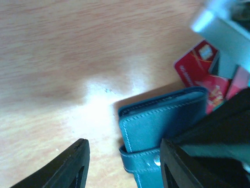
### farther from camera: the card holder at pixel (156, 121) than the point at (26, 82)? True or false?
true

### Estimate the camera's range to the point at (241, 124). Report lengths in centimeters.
It's about 7.9 centimeters away.

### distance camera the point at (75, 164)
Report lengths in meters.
I'd estimate 0.080 meters.

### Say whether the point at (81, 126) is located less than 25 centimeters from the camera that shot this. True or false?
true

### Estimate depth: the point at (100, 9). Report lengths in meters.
The camera is 0.091 meters from the point at (100, 9).

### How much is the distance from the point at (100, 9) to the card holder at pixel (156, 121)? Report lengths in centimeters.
The distance is about 8.9 centimeters.

